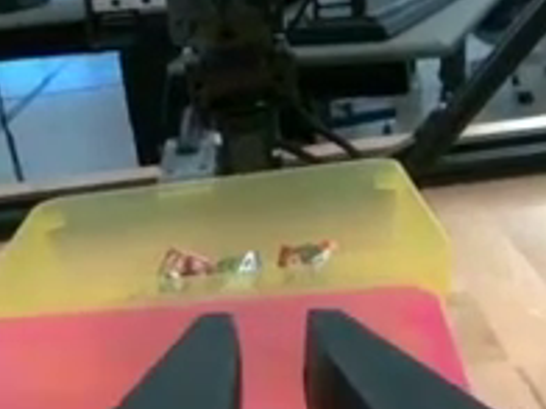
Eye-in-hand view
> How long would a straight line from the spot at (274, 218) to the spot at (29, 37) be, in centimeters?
70.8
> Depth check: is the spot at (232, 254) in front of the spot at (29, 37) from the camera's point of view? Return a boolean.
true
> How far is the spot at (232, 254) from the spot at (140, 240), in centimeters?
6.8
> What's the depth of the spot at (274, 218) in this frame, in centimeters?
61.9
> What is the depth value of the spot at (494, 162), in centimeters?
75.3
